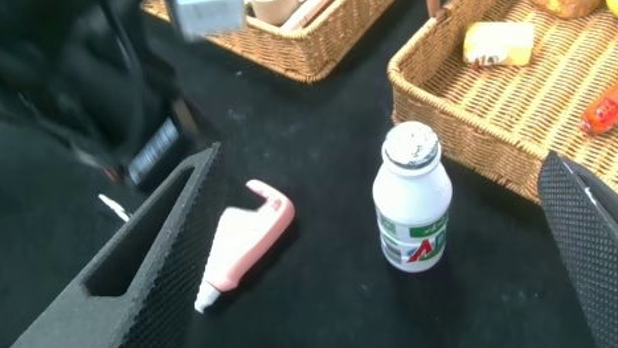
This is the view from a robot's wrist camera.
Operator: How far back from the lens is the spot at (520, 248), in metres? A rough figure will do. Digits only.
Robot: 0.33
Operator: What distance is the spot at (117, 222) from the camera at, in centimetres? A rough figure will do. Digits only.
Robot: 44
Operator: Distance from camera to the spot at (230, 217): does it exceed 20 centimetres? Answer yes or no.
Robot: Yes.
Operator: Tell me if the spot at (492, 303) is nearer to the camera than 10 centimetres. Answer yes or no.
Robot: No.
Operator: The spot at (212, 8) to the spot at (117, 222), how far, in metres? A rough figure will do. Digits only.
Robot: 0.26
